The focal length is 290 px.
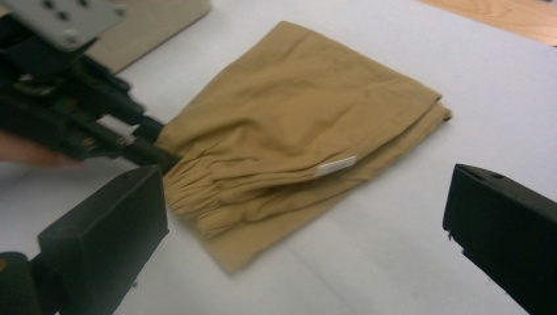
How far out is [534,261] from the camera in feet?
0.215

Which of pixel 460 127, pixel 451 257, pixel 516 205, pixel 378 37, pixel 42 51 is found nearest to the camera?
pixel 516 205

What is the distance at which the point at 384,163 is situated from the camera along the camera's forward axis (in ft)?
0.691

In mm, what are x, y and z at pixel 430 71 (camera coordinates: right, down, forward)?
(144, -81, 268)

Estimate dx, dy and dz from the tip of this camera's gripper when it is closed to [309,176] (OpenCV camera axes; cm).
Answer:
(1.2, 0.7, 8.2)

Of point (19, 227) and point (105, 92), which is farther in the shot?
point (19, 227)

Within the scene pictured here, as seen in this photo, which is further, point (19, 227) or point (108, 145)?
point (19, 227)

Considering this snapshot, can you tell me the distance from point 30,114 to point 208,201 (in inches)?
4.51

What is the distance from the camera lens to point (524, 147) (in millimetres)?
217

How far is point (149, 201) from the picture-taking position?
0.262ft

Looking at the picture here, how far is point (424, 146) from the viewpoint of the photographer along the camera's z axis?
0.750 feet

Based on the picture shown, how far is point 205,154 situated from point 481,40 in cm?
28.7

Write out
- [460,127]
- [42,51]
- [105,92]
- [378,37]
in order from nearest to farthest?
1. [42,51]
2. [105,92]
3. [460,127]
4. [378,37]

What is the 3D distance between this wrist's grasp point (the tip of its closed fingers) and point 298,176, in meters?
0.082

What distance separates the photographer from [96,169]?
0.854 feet

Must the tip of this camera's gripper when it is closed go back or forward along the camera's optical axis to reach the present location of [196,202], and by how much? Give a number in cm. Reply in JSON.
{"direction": "forward", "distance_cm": 7.8}

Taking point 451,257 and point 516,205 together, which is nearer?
point 516,205

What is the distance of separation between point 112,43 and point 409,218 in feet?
1.086

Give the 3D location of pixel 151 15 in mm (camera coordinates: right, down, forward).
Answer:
(-140, -157, 314)

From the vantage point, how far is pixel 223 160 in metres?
0.206

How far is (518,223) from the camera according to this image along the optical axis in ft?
0.224

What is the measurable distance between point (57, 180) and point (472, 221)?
0.313m

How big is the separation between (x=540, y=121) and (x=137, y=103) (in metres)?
0.322

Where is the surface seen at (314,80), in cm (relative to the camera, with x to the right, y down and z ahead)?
(3.3, -6.9, 25.9)

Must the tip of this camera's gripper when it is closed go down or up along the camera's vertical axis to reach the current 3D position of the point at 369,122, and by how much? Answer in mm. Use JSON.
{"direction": "up", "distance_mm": 34}

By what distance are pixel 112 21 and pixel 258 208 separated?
14.1 cm

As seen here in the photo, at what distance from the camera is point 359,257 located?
192 millimetres
